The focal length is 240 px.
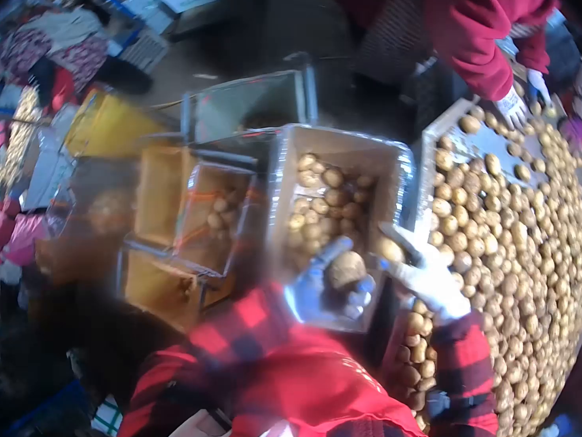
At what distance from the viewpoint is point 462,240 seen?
429 millimetres

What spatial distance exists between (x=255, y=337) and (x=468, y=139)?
2.102 feet

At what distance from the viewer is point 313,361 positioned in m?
0.31

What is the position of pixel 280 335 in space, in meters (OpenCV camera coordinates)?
(-0.014, 0.165, 0.318)

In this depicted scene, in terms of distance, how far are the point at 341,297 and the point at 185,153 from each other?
1.732 feet

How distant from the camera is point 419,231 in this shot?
43.2 centimetres

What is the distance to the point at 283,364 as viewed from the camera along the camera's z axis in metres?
0.30

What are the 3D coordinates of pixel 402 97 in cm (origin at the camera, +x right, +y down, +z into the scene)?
(55.6, -62.2, 102.6)

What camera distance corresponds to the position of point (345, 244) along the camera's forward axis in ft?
1.05

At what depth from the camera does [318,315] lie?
33.7cm

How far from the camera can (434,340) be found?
282mm

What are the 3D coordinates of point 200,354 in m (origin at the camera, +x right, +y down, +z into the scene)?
(-0.128, 0.187, 0.285)

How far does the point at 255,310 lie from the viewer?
1.075ft

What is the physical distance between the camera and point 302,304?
13.33 inches
